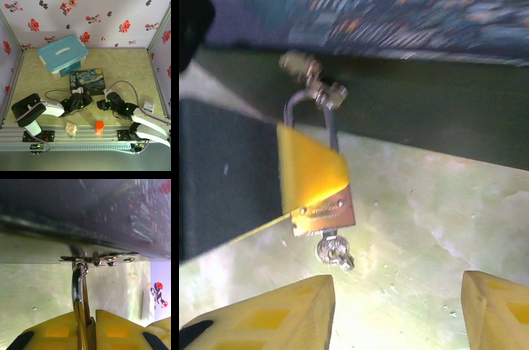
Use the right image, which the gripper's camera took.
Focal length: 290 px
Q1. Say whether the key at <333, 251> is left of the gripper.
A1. yep

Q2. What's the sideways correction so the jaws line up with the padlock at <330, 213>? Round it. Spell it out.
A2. left: three centimetres

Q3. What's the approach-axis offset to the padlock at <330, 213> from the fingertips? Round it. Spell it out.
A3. five centimetres

